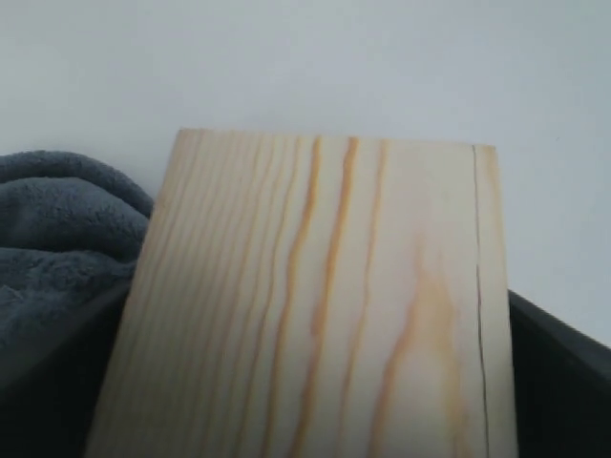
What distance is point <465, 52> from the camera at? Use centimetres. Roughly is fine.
21 centimetres

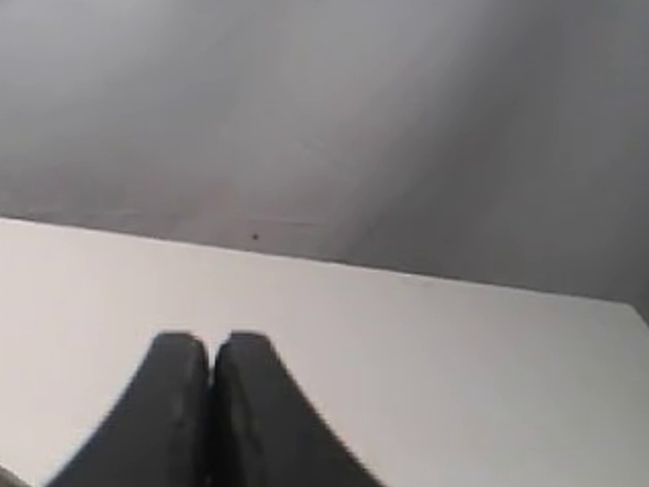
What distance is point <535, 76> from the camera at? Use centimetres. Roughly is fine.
99 centimetres

